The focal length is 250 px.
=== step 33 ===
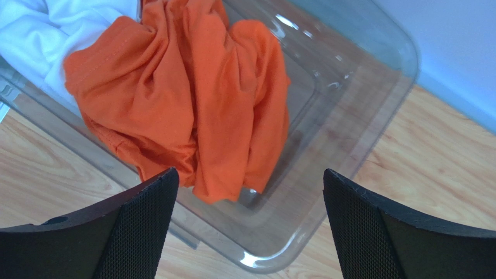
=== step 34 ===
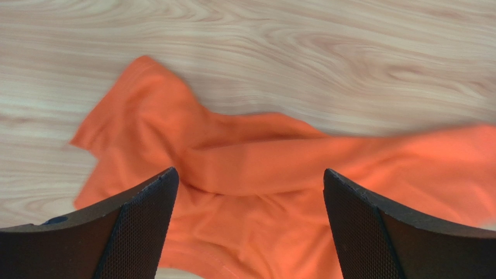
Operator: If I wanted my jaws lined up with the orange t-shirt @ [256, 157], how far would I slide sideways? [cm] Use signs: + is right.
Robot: 0.6
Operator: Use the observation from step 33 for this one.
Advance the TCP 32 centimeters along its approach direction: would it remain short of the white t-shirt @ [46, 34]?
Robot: nope
